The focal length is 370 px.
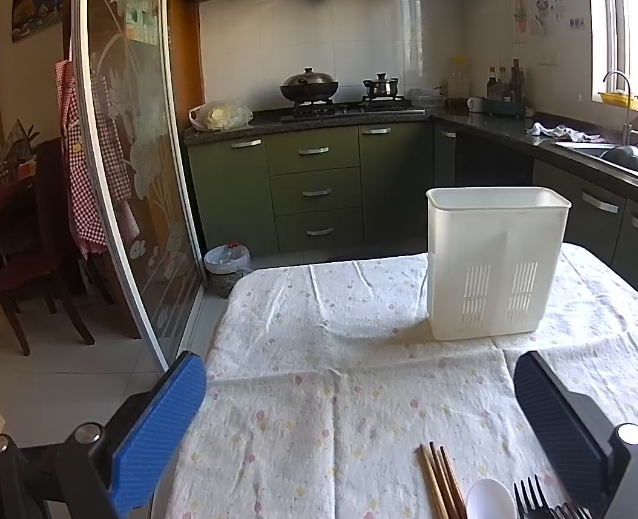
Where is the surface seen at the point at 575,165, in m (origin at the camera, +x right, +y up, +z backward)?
(0.673, 0.252, -0.794)

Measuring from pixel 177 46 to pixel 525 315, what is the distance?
6.760 feet

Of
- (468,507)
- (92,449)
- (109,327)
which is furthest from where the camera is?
(109,327)

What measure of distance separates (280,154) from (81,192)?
99.1 centimetres

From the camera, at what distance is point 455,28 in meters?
2.051

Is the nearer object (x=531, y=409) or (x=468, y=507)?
(x=531, y=409)

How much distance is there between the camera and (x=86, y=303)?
6.381 ft

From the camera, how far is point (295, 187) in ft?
6.280

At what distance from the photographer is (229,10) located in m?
1.915

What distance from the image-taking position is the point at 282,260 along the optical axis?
211.7cm

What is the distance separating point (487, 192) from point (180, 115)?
177.9cm

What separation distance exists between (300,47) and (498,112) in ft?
4.136

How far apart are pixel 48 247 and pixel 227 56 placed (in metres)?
1.538

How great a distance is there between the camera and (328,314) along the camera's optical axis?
0.467 meters

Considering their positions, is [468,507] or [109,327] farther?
[109,327]

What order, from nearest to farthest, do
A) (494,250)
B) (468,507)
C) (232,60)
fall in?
1. (468,507)
2. (494,250)
3. (232,60)

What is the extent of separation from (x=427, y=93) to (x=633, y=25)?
1.387 metres

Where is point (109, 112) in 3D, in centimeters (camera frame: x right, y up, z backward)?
(-69.0, 46.3, -99.9)

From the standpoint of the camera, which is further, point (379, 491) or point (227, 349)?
point (227, 349)

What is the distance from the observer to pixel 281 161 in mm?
1842

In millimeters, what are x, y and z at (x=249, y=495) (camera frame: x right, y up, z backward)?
(-60, -187, -252)

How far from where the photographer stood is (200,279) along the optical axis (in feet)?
6.349

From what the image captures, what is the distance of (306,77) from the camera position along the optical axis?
182.5 cm
